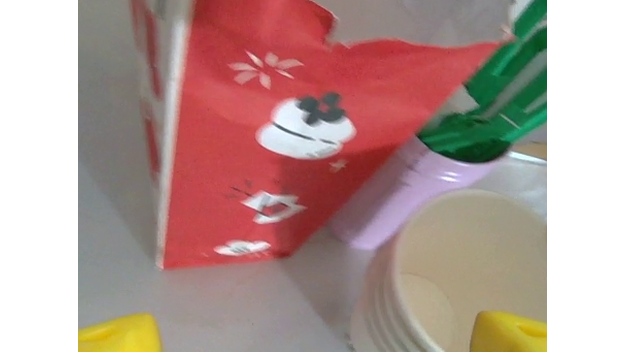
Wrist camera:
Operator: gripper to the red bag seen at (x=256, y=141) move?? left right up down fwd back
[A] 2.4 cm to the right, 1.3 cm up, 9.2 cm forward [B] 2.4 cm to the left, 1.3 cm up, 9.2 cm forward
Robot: [B] 2.4 cm to the left, 1.3 cm up, 9.2 cm forward
